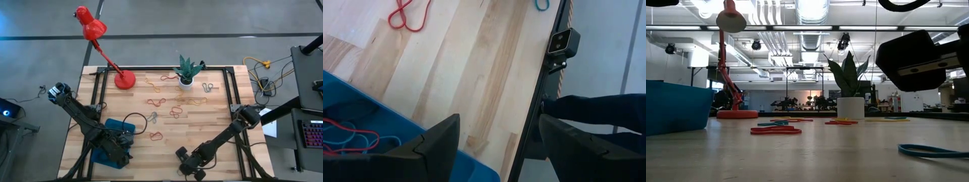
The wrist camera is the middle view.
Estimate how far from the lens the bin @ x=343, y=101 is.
7.9 in

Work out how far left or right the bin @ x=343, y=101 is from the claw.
left: 7.4 in

